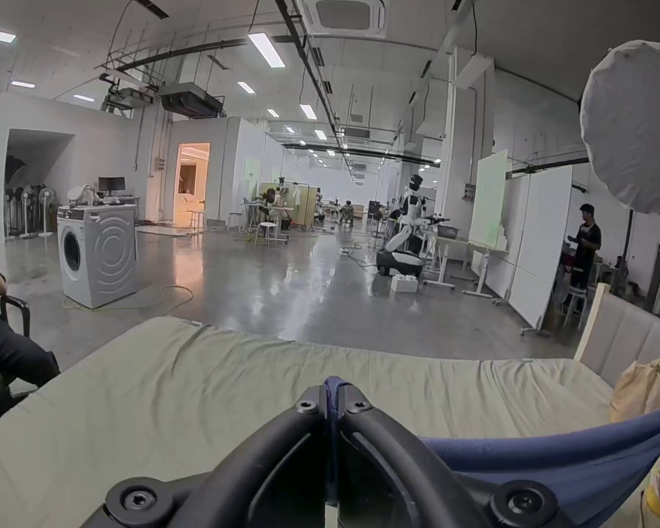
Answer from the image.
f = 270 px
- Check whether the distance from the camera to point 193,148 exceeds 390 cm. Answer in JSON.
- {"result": true}
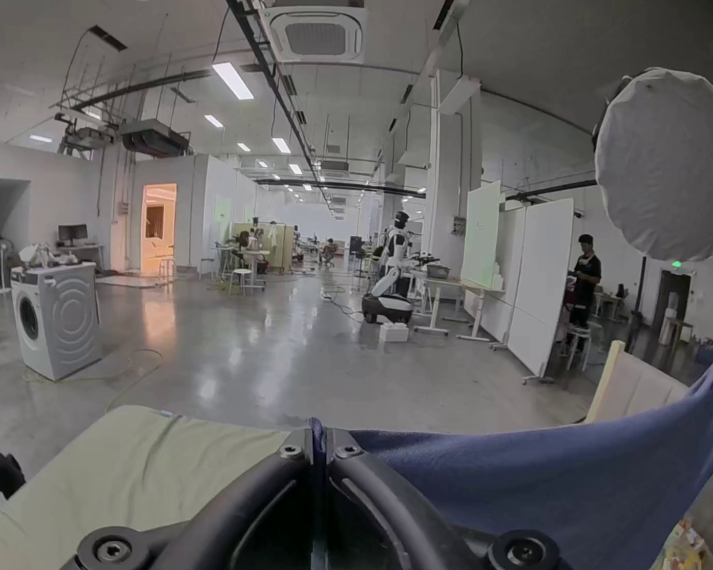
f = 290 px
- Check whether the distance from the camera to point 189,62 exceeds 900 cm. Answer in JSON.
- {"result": false}
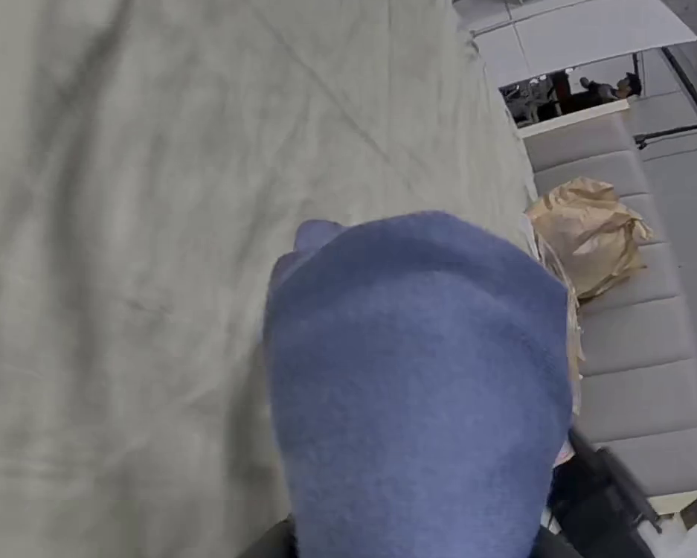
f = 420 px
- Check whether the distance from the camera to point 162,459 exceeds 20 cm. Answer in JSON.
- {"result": false}
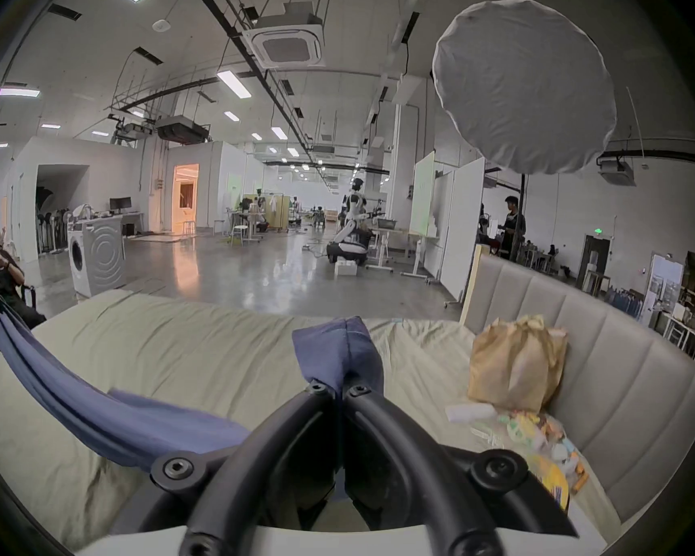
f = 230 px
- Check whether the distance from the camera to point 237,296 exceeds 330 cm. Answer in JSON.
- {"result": false}
